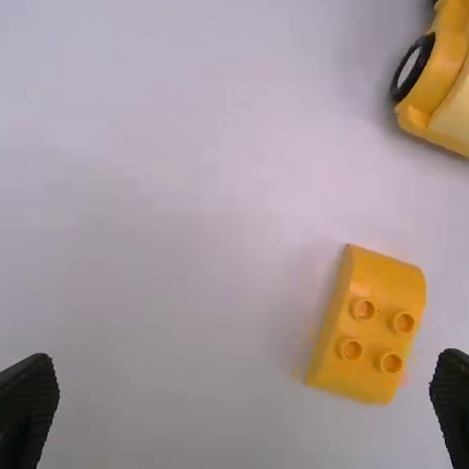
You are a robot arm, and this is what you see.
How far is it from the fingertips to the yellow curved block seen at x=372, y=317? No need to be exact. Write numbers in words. seventy-three millimetres
